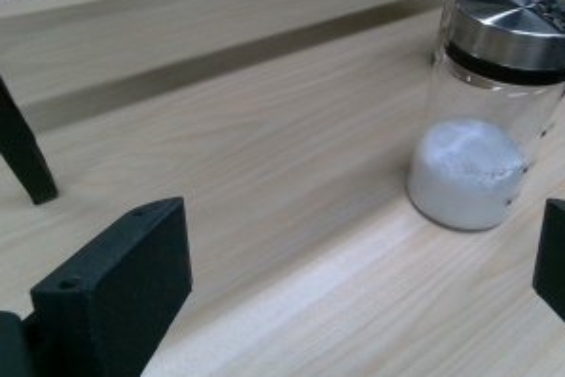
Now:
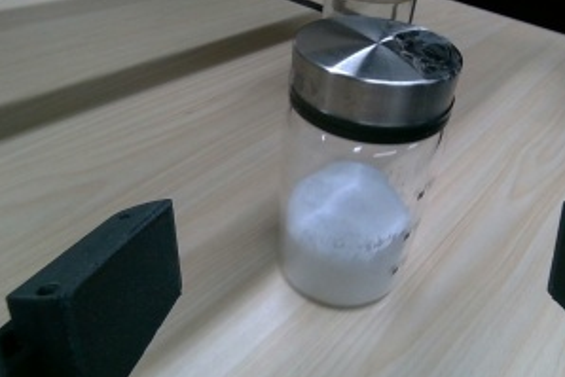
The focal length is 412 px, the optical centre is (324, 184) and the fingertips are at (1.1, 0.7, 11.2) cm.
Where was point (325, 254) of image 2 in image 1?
[455, 179]
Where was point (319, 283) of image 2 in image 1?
[444, 205]
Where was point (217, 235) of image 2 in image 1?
[351, 169]
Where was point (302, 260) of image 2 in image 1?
[432, 185]
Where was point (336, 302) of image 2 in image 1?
[455, 225]
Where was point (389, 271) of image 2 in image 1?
[504, 202]
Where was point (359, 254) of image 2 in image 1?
[484, 180]
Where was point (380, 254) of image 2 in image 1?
[501, 182]
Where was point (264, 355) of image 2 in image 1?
[398, 254]
